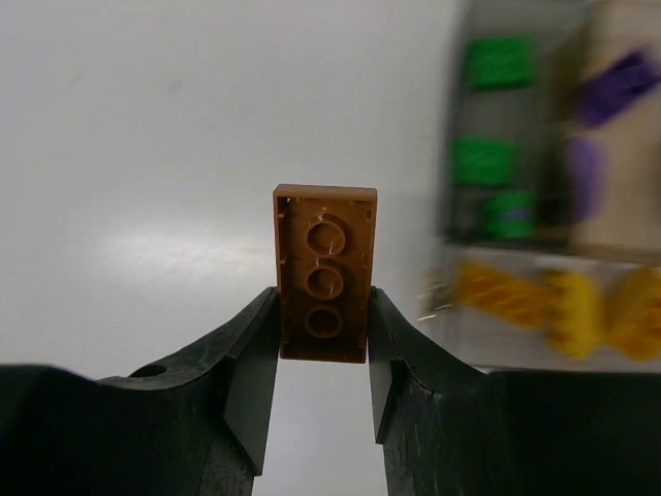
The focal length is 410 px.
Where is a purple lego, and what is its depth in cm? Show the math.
Location: (614, 90)
Endpoints: (604, 71), (628, 106)
Apparent span = √((628 − 604)² + (106 − 71)²) = 42 px
True span ≈ 2.8 cm
Depth = focal length × true span / apparent span = 410 × 2.8 / 42 = 27.3 cm
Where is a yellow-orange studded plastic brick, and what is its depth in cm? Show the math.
Location: (499, 293)
Endpoints: (459, 278), (546, 312)
Apparent span = √((546 − 459)² + (312 − 278)²) = 93 px
True span ≈ 6.6 cm
Depth = focal length × true span / apparent span = 410 × 6.6 / 93 = 29.1 cm
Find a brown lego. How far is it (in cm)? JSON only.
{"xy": [324, 222], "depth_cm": 12.2}
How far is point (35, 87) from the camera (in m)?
0.325
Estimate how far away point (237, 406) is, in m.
0.085
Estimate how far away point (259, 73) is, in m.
0.322
